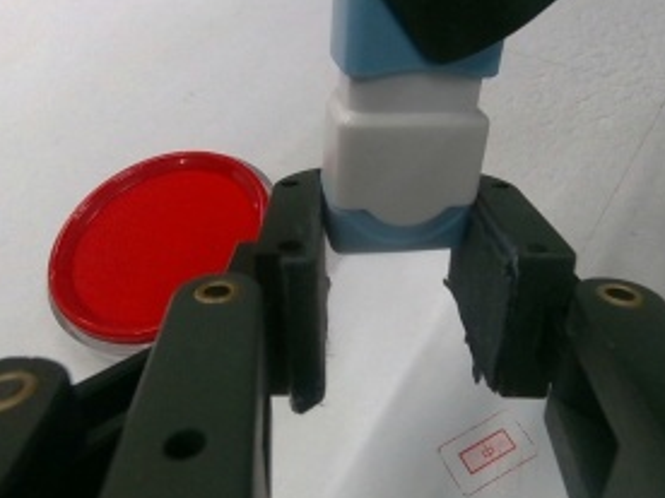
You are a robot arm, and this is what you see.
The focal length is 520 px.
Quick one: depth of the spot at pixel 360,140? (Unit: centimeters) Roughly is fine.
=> 9 cm
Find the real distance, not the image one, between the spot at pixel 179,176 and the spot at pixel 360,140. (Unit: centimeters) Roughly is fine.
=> 12 cm
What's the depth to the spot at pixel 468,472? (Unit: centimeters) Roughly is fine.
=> 13 cm
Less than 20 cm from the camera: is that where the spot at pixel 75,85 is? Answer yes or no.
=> No
